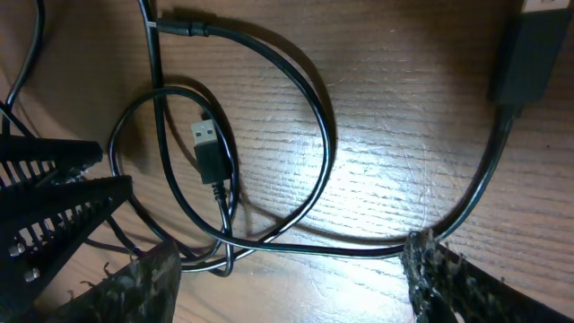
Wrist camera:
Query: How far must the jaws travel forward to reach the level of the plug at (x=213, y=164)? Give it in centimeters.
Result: 7.0 centimetres
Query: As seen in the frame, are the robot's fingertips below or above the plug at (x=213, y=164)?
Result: below
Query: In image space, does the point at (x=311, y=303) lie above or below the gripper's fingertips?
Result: below
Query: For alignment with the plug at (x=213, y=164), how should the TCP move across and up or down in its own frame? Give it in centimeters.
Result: 3.8 centimetres left; 0.4 centimetres up
